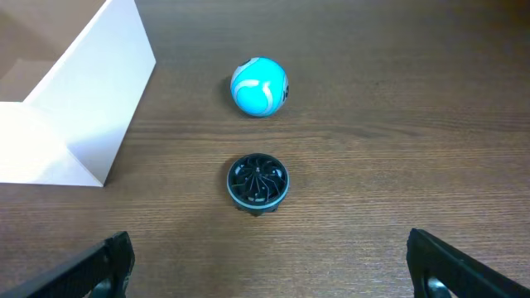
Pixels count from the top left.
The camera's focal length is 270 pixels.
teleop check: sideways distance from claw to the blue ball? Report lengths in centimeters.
My estimate is 0.3 centimeters to the left.
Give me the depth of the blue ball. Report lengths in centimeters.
Estimated at 25.6 centimeters.
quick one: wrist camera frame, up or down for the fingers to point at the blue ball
It has to go up to point at the blue ball.
